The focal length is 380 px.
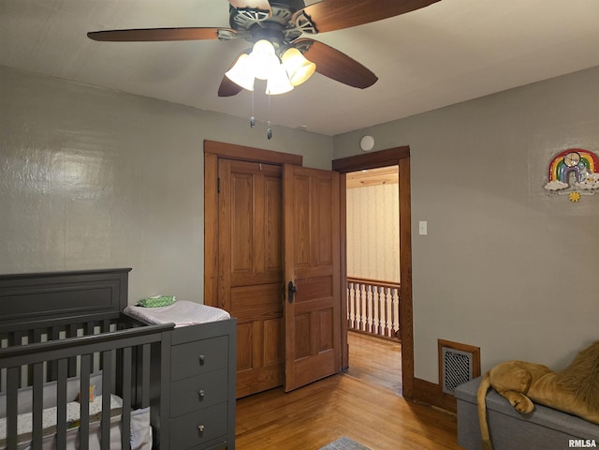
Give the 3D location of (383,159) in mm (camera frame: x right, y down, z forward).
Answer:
(758, -589, 3426)

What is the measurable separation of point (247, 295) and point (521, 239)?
7.01 feet

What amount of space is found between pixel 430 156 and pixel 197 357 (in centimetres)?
231

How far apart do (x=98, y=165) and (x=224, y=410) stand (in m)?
1.76

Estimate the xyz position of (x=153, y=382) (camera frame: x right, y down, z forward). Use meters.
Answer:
(-0.83, 0.89, 2.14)

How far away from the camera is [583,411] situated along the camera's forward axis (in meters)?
1.96

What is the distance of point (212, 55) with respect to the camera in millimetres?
2059

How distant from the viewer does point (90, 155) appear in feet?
8.13

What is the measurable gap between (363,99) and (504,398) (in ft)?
7.12

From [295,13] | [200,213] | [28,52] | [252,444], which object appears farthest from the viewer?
[200,213]

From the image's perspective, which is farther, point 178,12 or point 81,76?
point 81,76

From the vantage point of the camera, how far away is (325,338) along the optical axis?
3.67m

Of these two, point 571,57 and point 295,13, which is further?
point 571,57

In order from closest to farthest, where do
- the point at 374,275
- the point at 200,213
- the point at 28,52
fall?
the point at 28,52, the point at 200,213, the point at 374,275

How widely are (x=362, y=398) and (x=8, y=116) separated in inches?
126

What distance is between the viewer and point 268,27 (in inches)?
54.3

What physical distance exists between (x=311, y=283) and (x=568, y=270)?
198 centimetres

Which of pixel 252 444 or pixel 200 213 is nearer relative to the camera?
pixel 252 444

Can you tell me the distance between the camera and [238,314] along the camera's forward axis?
3.21 m

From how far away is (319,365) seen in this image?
3586mm

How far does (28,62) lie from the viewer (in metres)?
2.15

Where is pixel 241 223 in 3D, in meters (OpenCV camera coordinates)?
(-0.50, -0.01, 3.25)

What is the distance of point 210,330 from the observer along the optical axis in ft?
7.34
